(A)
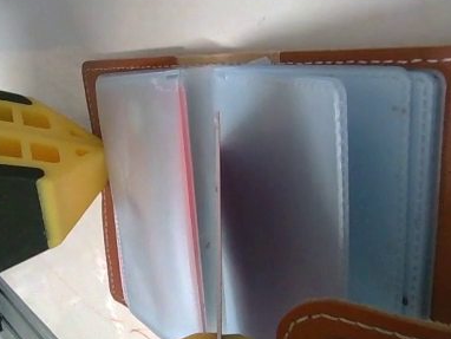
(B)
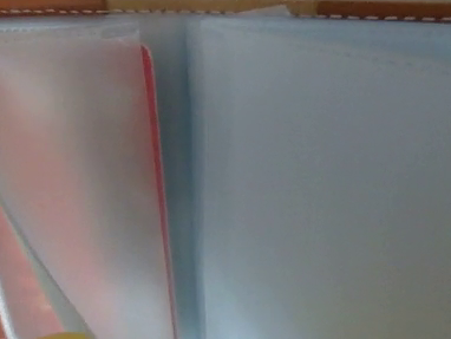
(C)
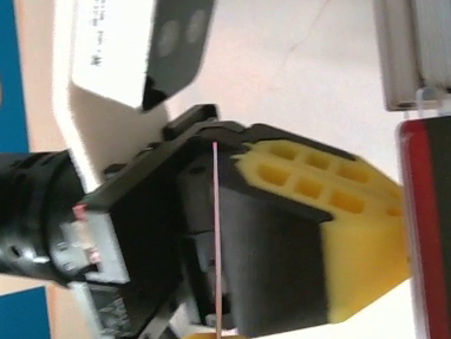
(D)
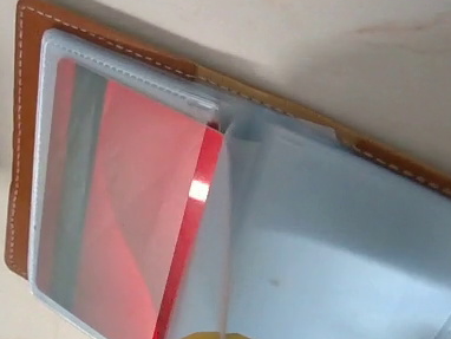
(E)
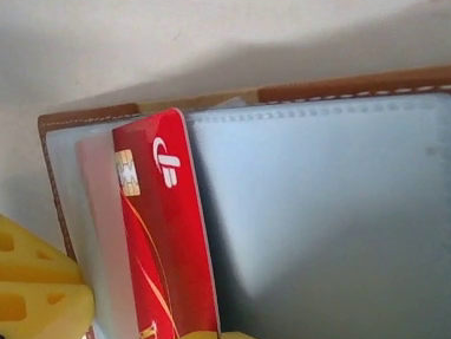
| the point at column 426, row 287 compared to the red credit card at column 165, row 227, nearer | The point at column 426, row 287. |
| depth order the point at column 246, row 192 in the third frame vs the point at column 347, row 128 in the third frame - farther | The point at column 347, row 128 in the third frame. |
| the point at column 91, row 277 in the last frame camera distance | 5.7 inches. |
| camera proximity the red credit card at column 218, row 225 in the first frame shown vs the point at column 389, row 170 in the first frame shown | The point at column 389, row 170 in the first frame shown. |
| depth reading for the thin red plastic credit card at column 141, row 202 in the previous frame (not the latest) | 5.4 inches. |
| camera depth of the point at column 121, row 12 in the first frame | 6.4 inches. |
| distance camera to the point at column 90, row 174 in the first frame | 6.8 inches. |
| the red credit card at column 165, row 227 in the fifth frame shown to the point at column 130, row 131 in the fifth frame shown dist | 0.9 inches. |
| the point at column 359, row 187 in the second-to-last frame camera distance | 4.4 inches. |
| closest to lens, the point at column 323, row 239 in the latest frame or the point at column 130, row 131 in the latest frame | The point at column 323, row 239 in the latest frame. |
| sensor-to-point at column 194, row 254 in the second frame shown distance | 4.4 inches. |
